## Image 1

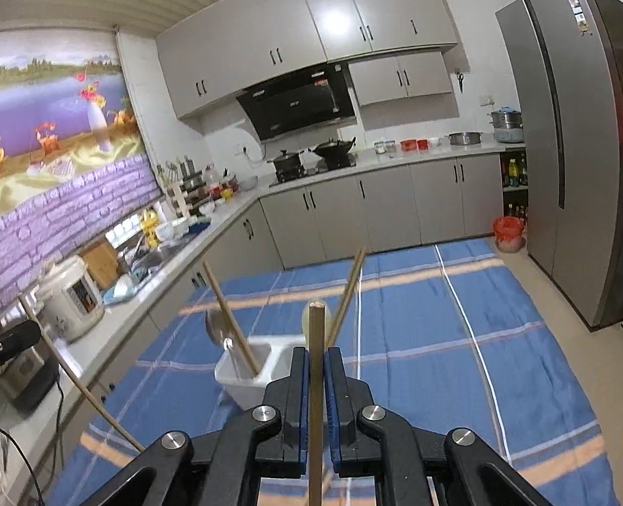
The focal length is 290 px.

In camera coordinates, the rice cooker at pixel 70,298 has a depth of 0.8 meters.
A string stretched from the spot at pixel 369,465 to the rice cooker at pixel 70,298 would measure 1.2 meters.
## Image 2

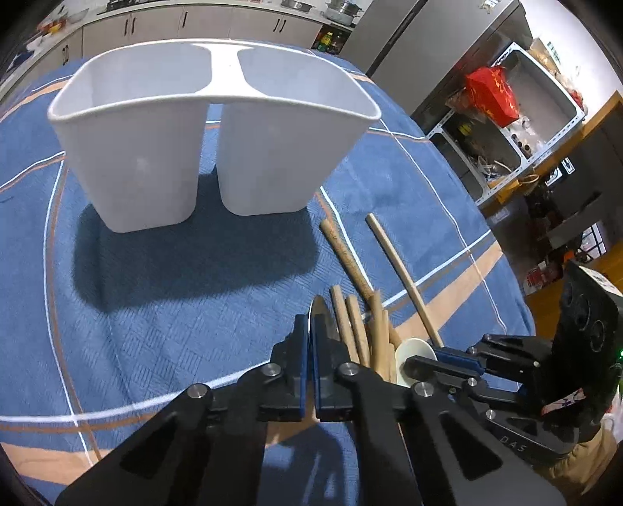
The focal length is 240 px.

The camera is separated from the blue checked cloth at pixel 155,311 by 0.1 meters.
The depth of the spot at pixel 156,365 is 0.1 meters.
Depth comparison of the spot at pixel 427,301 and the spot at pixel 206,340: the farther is the spot at pixel 427,301.
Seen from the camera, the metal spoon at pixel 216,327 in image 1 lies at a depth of 0.4 meters.
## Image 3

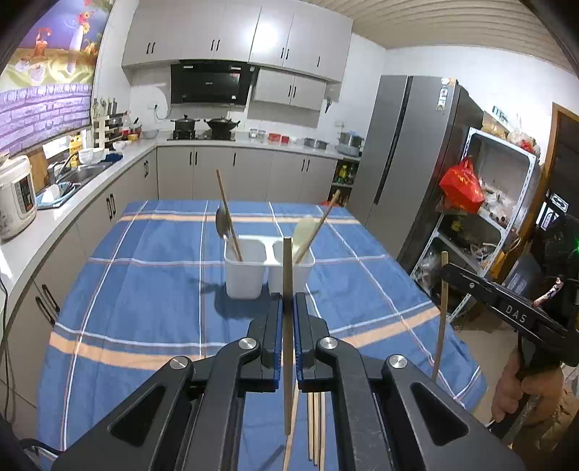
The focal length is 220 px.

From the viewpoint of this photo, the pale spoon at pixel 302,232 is 0.4 meters away.
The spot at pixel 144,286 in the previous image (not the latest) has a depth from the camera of 0.1 meters.
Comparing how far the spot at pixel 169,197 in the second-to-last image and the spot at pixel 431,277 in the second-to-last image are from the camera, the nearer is the spot at pixel 169,197 in the second-to-last image.
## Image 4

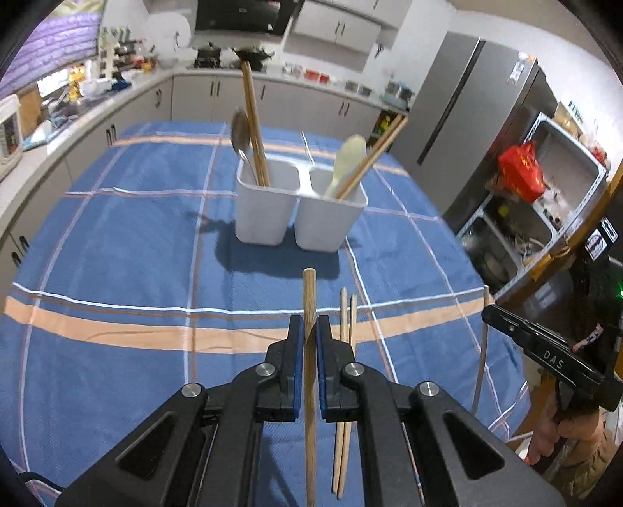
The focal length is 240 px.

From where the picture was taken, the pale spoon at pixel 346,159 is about 0.3 meters away.
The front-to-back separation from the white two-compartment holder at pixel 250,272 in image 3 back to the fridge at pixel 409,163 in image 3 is 1.1 meters.
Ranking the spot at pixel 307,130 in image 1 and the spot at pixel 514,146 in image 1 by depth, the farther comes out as the spot at pixel 307,130 in image 1.
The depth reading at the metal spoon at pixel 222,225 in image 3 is 0.4 meters.
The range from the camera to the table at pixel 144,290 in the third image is 0.4 meters.
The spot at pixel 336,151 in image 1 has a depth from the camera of 2.3 meters.
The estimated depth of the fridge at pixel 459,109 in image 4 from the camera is 1.2 meters.
